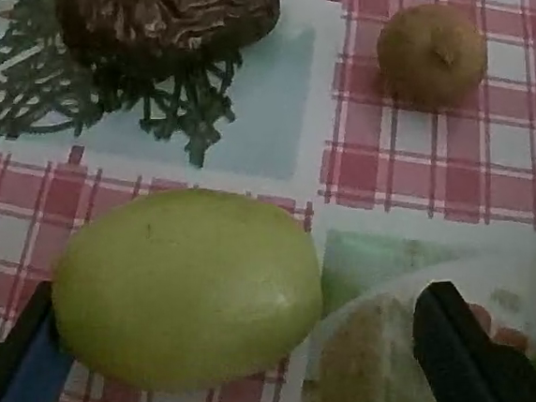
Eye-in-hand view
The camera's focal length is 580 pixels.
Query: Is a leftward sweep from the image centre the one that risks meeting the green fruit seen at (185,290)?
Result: yes
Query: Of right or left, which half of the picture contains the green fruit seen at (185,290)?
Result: left
